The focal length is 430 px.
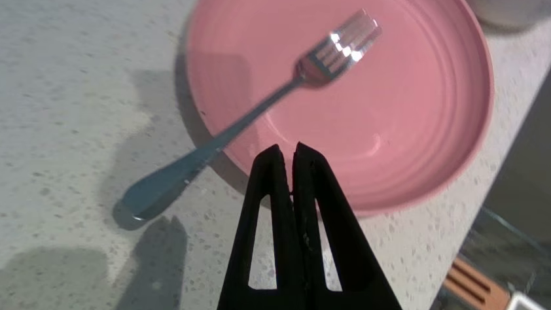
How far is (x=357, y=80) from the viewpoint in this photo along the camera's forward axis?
28.3 centimetres

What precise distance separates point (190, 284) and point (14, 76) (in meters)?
0.169

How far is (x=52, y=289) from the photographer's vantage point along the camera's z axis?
8.93 inches

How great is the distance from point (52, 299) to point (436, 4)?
0.302m

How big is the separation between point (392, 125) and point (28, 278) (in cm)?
23.7

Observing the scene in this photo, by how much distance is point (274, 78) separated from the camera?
272 mm

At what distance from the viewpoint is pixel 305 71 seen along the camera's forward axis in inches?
10.78

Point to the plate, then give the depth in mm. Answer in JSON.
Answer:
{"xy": [355, 74], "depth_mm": 284}

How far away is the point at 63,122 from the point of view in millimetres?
255

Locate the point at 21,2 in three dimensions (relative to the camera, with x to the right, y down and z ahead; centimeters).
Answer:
(-16.5, -9.9, 27.0)

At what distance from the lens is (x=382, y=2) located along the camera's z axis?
299mm

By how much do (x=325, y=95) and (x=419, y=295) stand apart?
0.459 feet

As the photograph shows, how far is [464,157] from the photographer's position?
0.868ft

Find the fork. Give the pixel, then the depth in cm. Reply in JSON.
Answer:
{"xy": [247, 123], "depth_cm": 25.1}

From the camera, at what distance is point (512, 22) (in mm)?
314

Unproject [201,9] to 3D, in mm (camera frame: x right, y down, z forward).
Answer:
(-45, -88, 260)
